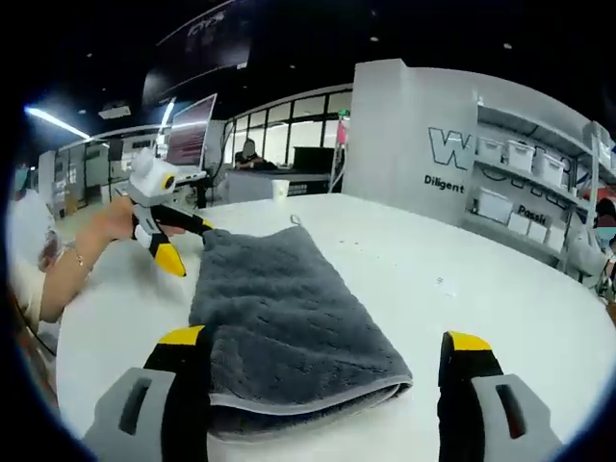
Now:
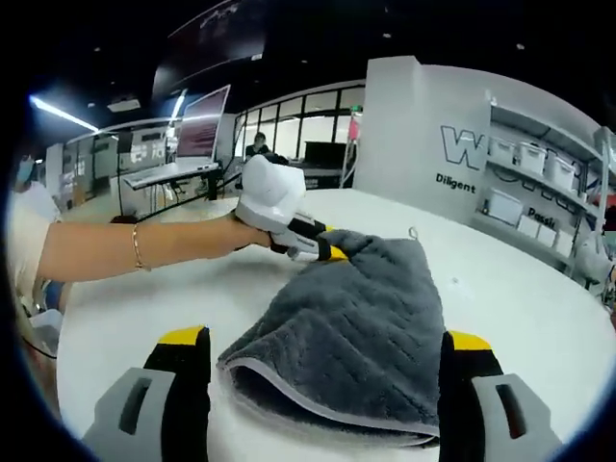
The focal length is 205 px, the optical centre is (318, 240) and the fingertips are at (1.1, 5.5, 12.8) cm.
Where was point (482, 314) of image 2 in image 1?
[468, 312]
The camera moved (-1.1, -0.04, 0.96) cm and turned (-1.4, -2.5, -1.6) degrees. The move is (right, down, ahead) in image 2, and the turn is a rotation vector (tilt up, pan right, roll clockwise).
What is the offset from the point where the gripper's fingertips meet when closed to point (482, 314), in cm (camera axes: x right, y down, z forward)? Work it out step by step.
Same point in image 1: (468, 312)
Lens distortion: too large to triangulate
Estimated depth ≈ 22.6 cm
Right of the camera ≈ 25.4 cm
Down from the camera ≈ 11.5 cm
From the fingertips = (right, down, depth) - fingertips = (25.4, 11.5, 22.6) - (1.1, 5.5, 12.8) = (24.3, 6.0, 9.8) cm
Would the fingertips close on that exact spot? no
